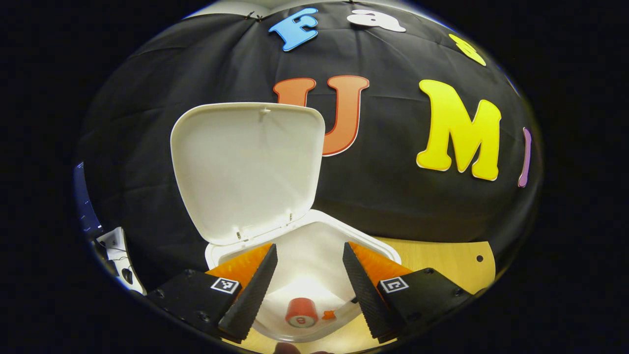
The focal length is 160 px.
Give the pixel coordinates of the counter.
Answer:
(442, 260)

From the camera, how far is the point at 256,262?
0.330 ft

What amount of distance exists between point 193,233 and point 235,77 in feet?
2.696

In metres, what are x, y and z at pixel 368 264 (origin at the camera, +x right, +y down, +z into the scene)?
(0.040, 0.068, 0.094)

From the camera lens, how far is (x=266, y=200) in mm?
210

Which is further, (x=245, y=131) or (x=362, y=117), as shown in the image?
(x=362, y=117)

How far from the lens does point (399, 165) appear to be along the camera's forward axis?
0.377 meters

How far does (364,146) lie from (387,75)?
0.258 m

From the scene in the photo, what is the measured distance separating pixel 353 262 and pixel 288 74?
1.917 ft

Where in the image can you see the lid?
(245,167)

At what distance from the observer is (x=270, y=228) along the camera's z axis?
0.223m

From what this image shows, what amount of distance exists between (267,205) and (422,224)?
489 mm

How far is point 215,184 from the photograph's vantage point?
0.487 ft

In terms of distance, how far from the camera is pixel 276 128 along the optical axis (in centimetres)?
17.7

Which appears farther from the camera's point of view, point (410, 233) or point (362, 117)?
point (410, 233)

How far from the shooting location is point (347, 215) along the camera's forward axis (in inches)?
19.54

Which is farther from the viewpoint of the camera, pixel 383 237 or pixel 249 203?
pixel 383 237

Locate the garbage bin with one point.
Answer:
(324, 221)

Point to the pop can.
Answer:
(301, 312)

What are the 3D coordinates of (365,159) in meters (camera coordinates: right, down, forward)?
(0.142, -0.069, 0.410)

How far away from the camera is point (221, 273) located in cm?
7.6
